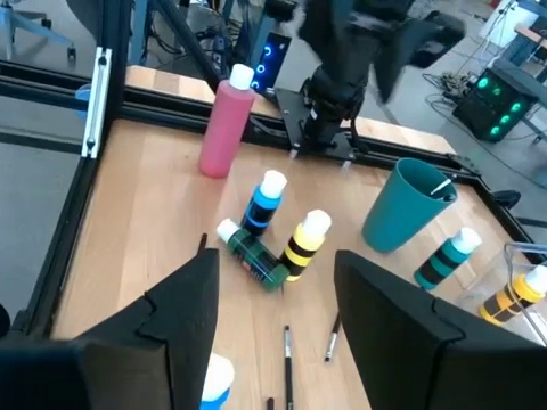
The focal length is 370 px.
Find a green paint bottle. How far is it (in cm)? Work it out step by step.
Position in the image: (269, 272)
Opposite edges: (220, 223), (282, 284)
Size in pixels = √((282 − 220)² + (284 − 223)²) = 87 px
Physical size ≈ 10.3 cm
Depth = focal length × physical size / size in pixels = 370 × 10.3 / 87 = 43.8 cm
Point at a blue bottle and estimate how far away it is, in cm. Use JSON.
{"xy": [264, 201], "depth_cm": 43.5}
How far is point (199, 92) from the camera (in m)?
0.712
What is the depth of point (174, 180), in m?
0.521
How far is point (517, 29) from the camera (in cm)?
328.8
